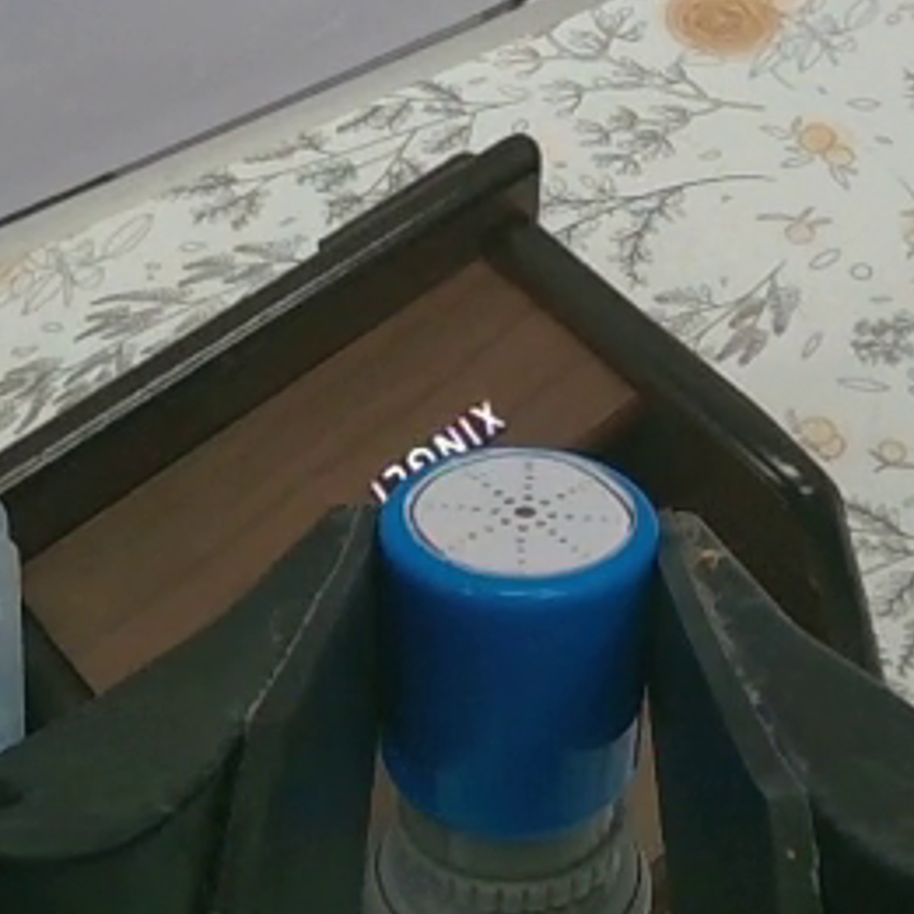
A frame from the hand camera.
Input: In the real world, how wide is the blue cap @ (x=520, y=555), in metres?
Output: It measures about 0.025 m.
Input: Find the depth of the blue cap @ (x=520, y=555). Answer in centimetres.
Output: I'd say 12.7 cm.
